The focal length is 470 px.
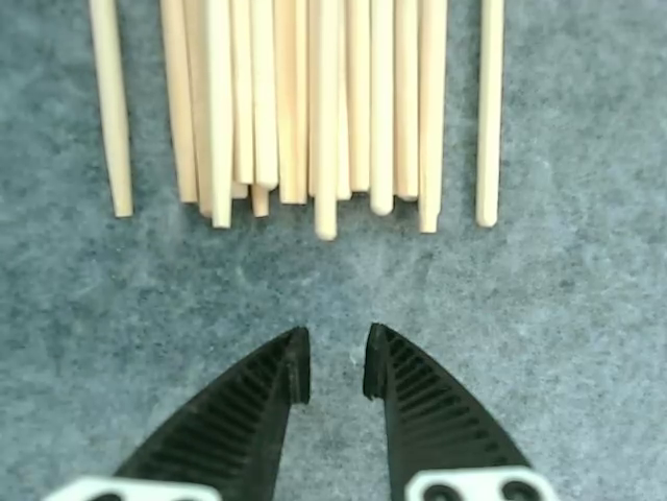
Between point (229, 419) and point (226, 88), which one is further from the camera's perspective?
point (226, 88)

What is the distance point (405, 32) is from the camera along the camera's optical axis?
0.12m

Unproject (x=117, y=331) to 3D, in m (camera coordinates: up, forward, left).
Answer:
(-0.021, 0.123, 0.060)

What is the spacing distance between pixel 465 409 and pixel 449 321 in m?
0.04

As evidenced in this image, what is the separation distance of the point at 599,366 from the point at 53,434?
0.500 feet

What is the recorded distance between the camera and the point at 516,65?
0.436ft

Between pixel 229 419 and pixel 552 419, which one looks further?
pixel 552 419

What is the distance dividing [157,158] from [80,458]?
8.1 centimetres

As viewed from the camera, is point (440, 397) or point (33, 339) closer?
point (440, 397)

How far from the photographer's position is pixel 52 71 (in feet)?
0.39

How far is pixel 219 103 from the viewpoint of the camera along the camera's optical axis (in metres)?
0.11

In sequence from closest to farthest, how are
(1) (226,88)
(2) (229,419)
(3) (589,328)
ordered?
(2) (229,419)
(1) (226,88)
(3) (589,328)

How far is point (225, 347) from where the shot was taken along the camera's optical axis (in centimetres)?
12.6

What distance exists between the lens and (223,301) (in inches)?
4.95

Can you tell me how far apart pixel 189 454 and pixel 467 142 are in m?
0.10

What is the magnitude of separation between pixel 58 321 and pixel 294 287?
0.06 meters

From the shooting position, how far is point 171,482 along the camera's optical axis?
0.248ft

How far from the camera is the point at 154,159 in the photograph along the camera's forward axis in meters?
0.12

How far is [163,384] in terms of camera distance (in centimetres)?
12.5

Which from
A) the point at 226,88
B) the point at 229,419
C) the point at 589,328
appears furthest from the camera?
the point at 589,328

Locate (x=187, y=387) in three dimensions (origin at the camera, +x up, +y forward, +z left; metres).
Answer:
(-0.036, 0.126, 0.042)

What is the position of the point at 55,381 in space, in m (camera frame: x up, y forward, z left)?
(-0.034, 0.122, 0.075)

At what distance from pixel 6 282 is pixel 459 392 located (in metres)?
0.11
